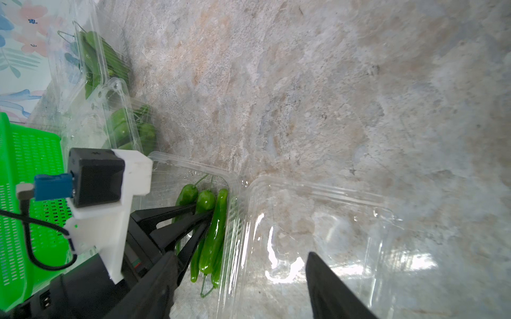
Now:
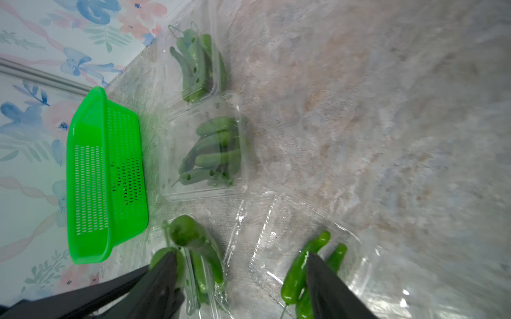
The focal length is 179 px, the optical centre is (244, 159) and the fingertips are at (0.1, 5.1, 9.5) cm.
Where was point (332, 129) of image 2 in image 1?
[217, 95]
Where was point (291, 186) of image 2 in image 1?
[197, 159]
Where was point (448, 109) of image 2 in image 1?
[291, 49]
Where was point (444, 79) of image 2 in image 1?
[284, 24]
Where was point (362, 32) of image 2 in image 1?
[222, 1]
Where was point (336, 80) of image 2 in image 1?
[212, 49]
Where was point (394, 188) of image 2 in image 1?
[270, 132]
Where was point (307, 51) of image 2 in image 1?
[187, 29]
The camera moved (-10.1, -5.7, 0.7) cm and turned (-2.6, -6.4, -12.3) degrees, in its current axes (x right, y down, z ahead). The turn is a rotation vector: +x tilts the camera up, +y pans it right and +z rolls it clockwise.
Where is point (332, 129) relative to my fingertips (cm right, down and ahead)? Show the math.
Same point in image 1: (217, 95)
Lens distortion: small
Corrected for the turn = (217, 95) rotated by (2.6, 6.4, 12.3) degrees = (252, 84)
Shift in x = 252 - 332 = -80 px
Pixels from centre = 252 - 244 = 8 px
Depth = (focal length · move right - pixels from centre · move ahead) / shift = (179 · (-10.1) - 8 · 0.7) / (-80) = (-1807.9 - 5.6) / (-80) = -1813.5 / (-80) = 22.7 cm
Right of the camera ≈ 11.2 cm
Down from the camera ≈ -3.6 cm
Offset = (right, down, depth) - fingertips = (11.2, -3.6, 22.7) - (0.1, 5.1, 9.5) = (11.1, -8.7, 13.2) cm
Between the fingers? no
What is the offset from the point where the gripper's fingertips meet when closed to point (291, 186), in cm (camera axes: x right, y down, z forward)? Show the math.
Same point in image 1: (197, 159)
Lens distortion: small
Corrected for the turn = (197, 159) rotated by (2.6, 6.4, 12.3) degrees = (220, 143)
Shift in x = 220 - 291 = -71 px
Pixels from centre = 220 - 244 = -24 px
Depth = (focal length · move right - pixels from centre · move ahead) / shift = (179 · (-10.1) - (-24) · 0.7) / (-71) = (-1807.9 - (-16.8)) / (-71) = -1791.1 / (-71) = 25.2 cm
Right of the camera ≈ 6.6 cm
Down from the camera ≈ 3.5 cm
Offset = (right, down, depth) - fingertips = (6.6, 3.5, 25.2) - (0.1, 5.1, 9.5) = (6.5, -1.6, 15.7) cm
Between the fingers? no
